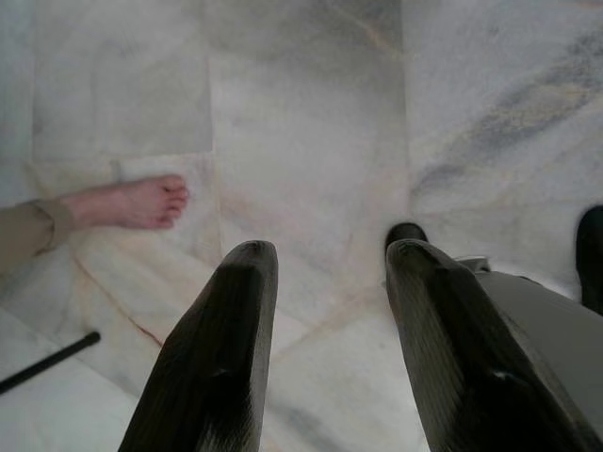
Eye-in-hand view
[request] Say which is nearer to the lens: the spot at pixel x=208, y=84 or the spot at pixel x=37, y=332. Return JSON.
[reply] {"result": "spot at pixel x=208, y=84"}
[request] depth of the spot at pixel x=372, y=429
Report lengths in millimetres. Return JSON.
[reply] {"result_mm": 673}
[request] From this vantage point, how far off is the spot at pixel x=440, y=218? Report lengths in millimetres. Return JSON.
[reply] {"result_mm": 617}
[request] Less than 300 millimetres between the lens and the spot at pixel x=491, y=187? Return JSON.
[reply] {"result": false}
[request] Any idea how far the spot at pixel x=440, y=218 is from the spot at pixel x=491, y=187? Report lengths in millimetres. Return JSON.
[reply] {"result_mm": 90}
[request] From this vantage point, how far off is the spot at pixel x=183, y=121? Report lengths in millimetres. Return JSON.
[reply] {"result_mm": 690}
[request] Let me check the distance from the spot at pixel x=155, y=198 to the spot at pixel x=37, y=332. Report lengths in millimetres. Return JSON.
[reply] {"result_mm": 441}
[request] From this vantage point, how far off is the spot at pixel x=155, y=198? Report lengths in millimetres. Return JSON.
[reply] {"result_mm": 692}
